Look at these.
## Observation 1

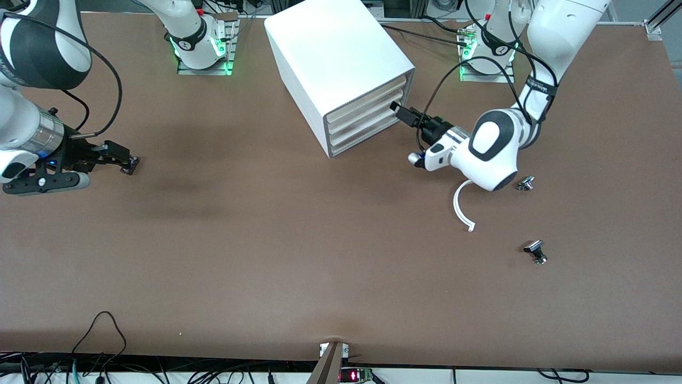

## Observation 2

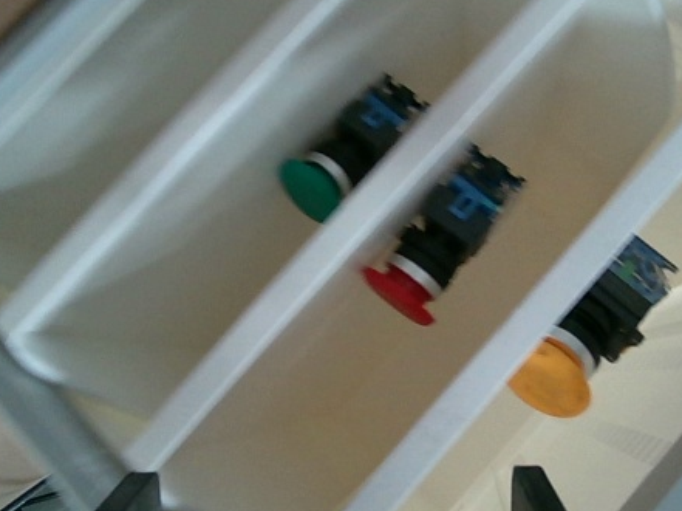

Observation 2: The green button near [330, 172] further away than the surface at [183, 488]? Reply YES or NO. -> YES
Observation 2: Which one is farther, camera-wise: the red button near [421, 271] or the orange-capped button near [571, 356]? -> In terms of distance to the camera, between the red button near [421, 271] and the orange-capped button near [571, 356] the larger belongs to the red button.
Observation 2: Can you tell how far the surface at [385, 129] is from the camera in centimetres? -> The surface at [385, 129] lies at roughly 29.1 cm from the camera.
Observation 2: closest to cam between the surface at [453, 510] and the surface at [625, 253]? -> Weighing the surface at [453, 510] against the surface at [625, 253] for camera distance, the nearer is the surface at [625, 253].
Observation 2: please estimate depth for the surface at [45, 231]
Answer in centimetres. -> The estimated depth of the surface at [45, 231] from the camera is 28.4 cm.
